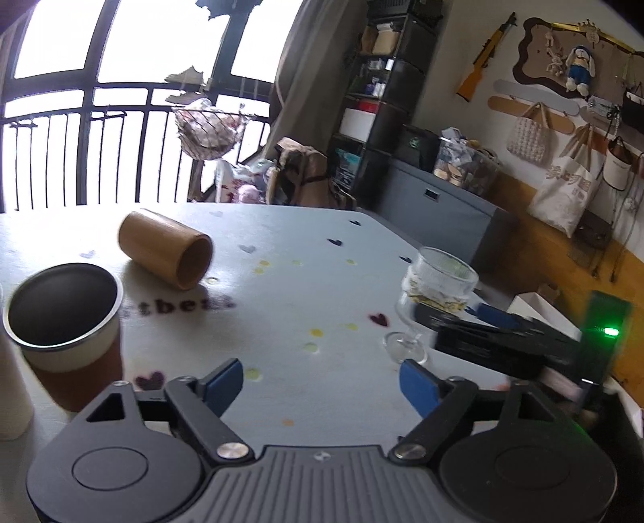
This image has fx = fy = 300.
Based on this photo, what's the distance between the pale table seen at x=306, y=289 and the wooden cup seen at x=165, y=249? ~18.7 centimeters
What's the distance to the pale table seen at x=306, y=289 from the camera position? ~39.5 centimeters
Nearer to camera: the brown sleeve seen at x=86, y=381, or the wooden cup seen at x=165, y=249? the brown sleeve
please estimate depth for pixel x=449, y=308 ~27.1 centimeters
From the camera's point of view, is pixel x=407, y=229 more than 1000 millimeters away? yes
